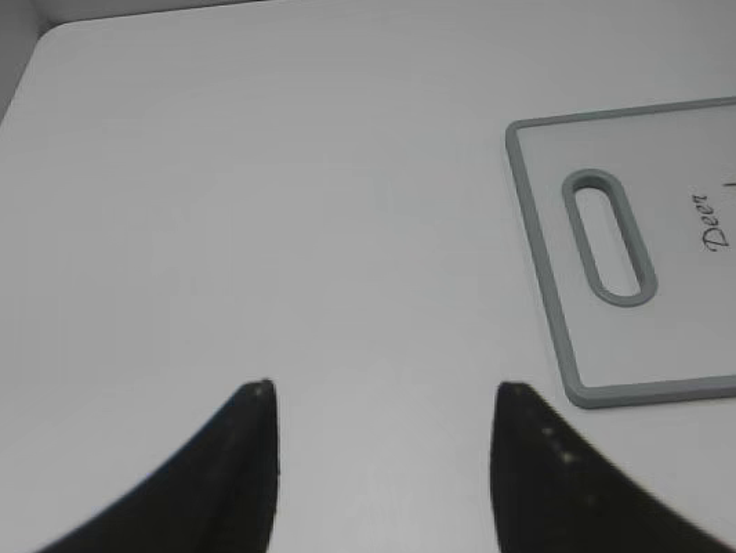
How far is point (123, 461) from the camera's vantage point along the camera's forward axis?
15.36 inches

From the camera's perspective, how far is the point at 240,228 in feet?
1.58

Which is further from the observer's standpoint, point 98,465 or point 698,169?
point 698,169

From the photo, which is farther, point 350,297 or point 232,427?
point 350,297

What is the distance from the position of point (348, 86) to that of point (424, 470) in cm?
32.7

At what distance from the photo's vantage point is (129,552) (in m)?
0.07

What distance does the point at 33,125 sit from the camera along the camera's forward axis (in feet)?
1.88

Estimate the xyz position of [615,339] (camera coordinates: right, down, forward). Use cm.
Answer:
(14.3, 3.6, 39.4)

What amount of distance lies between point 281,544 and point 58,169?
1.148 ft

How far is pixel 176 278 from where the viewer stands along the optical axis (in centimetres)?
46.2

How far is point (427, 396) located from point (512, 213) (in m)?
0.15

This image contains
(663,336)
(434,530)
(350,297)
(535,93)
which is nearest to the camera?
(434,530)

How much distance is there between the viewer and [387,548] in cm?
34.8

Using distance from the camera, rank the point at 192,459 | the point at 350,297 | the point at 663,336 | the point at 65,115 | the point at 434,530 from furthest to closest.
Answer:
the point at 65,115, the point at 350,297, the point at 663,336, the point at 434,530, the point at 192,459

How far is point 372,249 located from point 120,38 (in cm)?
35.8

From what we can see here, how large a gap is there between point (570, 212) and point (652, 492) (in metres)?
0.39

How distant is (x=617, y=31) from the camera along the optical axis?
560 millimetres

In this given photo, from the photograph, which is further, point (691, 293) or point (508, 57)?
point (508, 57)

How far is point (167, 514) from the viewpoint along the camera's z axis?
83 millimetres

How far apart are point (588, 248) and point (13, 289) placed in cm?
38.8

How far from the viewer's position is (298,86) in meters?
0.57

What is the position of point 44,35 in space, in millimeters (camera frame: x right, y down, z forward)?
(-310, -232, 651)

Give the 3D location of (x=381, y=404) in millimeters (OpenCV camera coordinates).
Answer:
(8, 73, 392)
